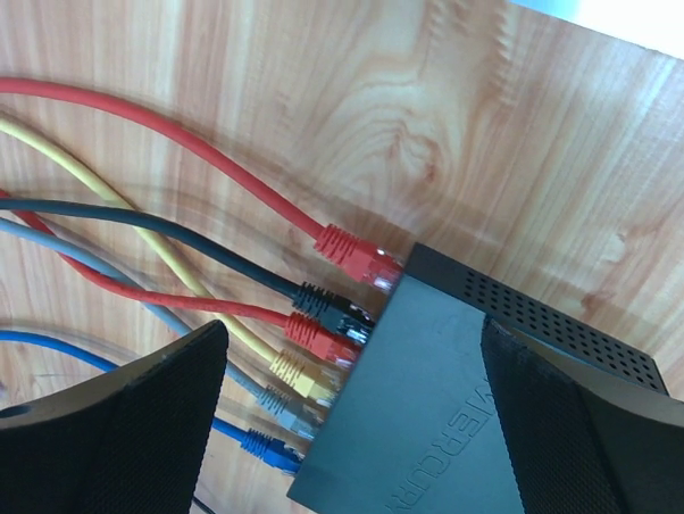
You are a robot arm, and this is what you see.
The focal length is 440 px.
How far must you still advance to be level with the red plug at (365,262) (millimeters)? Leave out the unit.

25

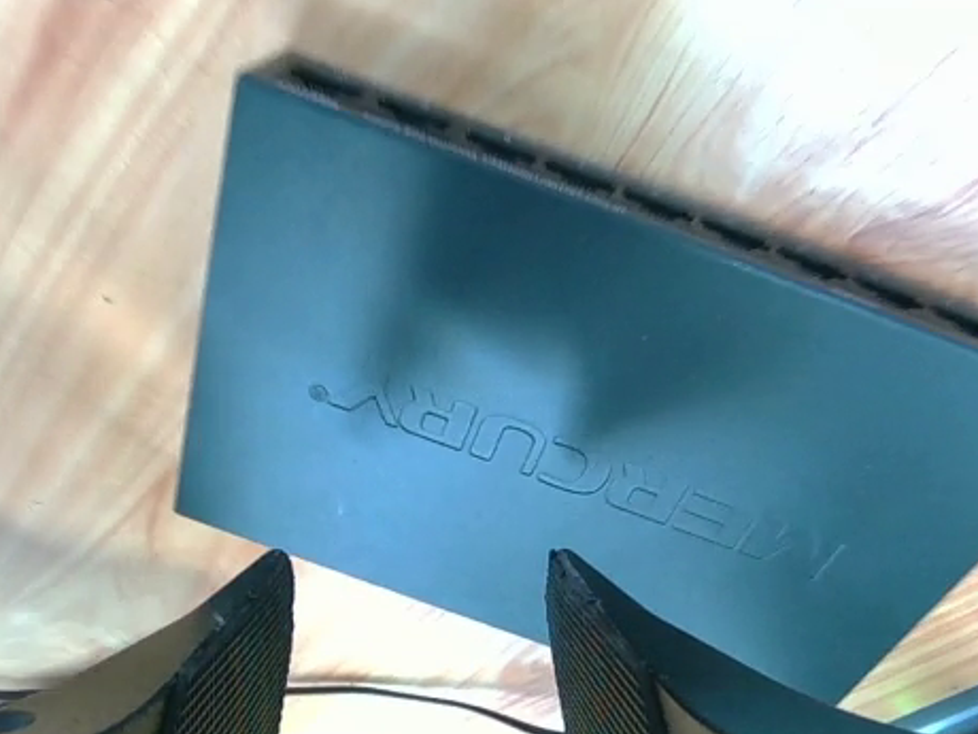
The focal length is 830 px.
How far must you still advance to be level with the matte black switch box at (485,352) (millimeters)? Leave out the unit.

33

